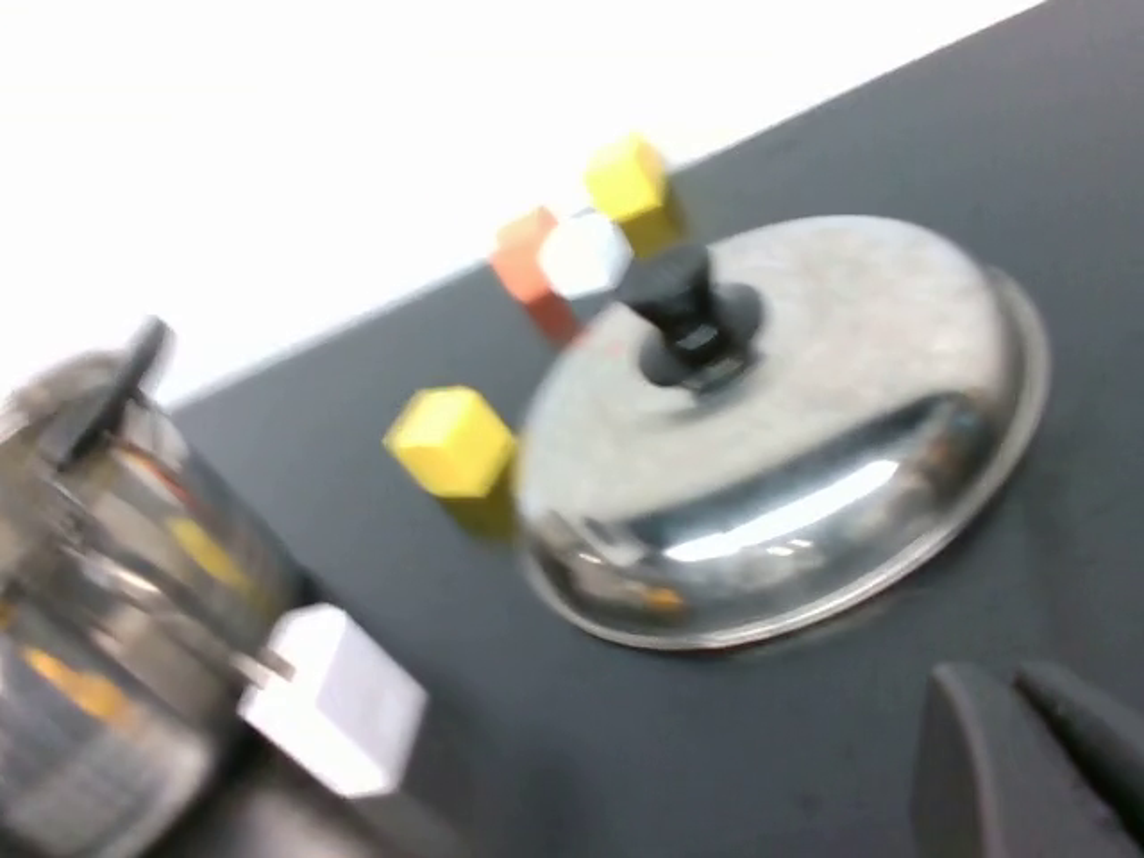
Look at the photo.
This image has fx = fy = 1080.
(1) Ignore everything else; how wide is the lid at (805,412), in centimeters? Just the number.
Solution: 20.4
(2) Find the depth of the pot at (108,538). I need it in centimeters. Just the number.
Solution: 41.4
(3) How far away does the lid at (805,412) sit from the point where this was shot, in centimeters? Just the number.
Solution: 37.0
